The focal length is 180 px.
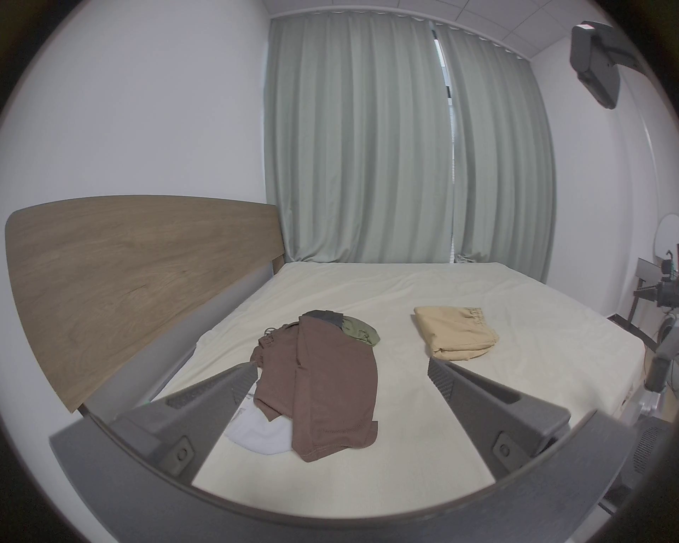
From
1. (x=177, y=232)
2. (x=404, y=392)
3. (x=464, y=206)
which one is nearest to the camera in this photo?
(x=404, y=392)

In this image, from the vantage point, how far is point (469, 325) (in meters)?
0.516

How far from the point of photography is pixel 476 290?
0.865 meters

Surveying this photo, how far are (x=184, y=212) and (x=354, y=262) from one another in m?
1.223

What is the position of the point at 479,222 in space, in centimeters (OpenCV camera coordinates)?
(121.1, -42.7, 131.9)

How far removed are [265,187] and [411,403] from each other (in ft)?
5.035

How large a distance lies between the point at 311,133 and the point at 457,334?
5.095ft

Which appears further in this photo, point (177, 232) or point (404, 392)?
point (177, 232)

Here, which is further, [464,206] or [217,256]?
[464,206]

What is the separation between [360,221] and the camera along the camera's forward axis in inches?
56.74

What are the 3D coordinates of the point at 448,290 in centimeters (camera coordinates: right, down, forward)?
(59.1, 9.9, 90.1)

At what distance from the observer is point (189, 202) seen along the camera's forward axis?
52.3 cm

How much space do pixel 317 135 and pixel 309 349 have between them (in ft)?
4.788

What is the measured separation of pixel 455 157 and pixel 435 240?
72.9 cm

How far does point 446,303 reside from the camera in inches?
29.84

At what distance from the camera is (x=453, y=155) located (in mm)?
1196

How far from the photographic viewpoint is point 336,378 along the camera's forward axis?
1.200 feet

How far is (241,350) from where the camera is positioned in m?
0.482

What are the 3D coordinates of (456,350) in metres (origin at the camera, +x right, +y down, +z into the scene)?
(0.336, 0.226, 0.445)

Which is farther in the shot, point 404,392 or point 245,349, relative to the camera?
point 245,349

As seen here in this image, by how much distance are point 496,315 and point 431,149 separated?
1.294 meters

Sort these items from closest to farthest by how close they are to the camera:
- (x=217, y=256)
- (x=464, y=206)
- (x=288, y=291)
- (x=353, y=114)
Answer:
(x=217, y=256)
(x=288, y=291)
(x=353, y=114)
(x=464, y=206)

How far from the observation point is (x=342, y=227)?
141.8cm
